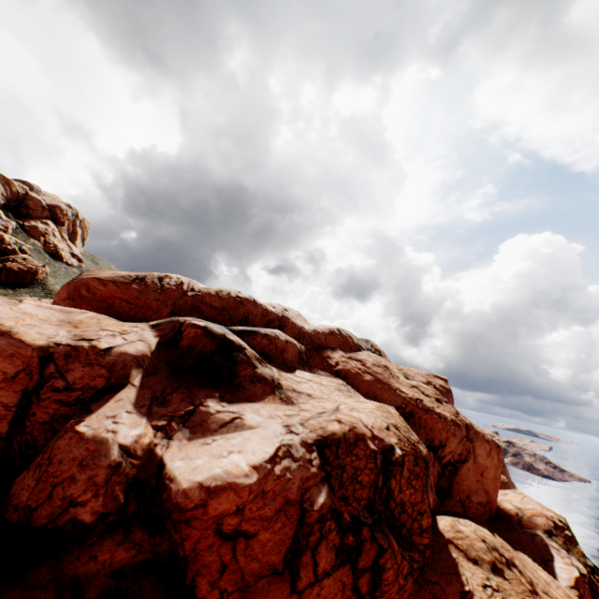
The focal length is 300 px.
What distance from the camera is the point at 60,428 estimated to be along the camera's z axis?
1554 centimetres

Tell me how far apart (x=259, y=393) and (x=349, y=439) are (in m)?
6.77

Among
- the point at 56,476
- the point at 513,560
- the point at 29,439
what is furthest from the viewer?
the point at 513,560

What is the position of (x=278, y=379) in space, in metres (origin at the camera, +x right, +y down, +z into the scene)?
(-1.54, 5.87, 21.95)

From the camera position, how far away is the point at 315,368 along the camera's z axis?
96.0 feet

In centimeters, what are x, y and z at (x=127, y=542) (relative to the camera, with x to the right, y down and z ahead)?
(-674, 953, 1176)

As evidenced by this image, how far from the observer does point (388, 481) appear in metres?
16.4

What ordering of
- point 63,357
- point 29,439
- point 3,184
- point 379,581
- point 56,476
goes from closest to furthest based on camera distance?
point 56,476
point 379,581
point 29,439
point 63,357
point 3,184

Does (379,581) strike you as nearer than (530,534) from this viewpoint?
Yes

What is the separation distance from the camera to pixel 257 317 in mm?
29266

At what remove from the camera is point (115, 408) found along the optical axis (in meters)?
15.2

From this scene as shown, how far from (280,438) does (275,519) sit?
12.0 ft

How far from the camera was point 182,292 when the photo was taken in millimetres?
28875

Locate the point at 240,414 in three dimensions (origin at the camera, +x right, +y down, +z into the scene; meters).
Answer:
(-3.51, 6.78, 17.70)

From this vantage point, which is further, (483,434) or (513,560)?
(483,434)

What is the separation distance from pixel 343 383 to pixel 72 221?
87.0 meters

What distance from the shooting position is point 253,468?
13.1 m

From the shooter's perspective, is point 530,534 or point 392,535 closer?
point 392,535

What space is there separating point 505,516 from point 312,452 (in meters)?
30.9

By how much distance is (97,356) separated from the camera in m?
17.5

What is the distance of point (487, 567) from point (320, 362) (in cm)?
1809

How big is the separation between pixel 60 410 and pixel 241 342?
1159 centimetres

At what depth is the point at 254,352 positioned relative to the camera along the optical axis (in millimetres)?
23547
